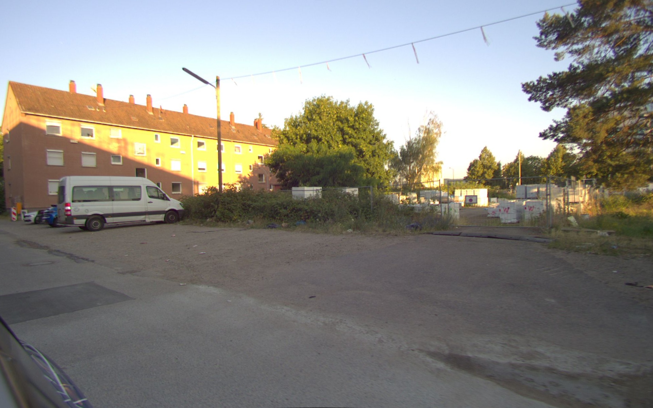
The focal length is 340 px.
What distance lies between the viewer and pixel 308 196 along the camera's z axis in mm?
17627

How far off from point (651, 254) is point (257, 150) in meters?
48.9

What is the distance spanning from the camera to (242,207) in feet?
62.2

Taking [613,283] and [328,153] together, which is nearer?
[613,283]

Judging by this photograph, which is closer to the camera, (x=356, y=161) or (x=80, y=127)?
(x=356, y=161)

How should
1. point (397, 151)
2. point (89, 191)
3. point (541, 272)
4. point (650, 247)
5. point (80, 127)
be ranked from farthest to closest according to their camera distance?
point (397, 151) > point (80, 127) > point (89, 191) > point (650, 247) > point (541, 272)

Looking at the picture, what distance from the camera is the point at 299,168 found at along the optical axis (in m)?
24.6

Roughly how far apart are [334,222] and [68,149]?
33.0 m

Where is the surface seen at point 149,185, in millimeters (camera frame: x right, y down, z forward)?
(-9669, -955, 19035)

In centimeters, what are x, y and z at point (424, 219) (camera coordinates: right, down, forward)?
(416, 65, 1362)

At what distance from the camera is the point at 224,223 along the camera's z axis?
55.5ft

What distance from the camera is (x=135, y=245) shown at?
10892 mm

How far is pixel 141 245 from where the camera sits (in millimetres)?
10731

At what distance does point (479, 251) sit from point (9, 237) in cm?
1865

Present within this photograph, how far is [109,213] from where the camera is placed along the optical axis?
17496mm

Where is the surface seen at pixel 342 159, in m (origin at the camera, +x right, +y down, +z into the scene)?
(1.44, -2.88, 23.47)

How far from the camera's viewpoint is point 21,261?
8.55 meters

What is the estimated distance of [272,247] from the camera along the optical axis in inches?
376

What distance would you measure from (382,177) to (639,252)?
2398cm

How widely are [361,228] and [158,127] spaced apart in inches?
1442

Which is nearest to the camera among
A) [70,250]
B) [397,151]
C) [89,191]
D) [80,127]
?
[70,250]

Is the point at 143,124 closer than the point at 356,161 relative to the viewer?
No

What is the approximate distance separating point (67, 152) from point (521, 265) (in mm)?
40188
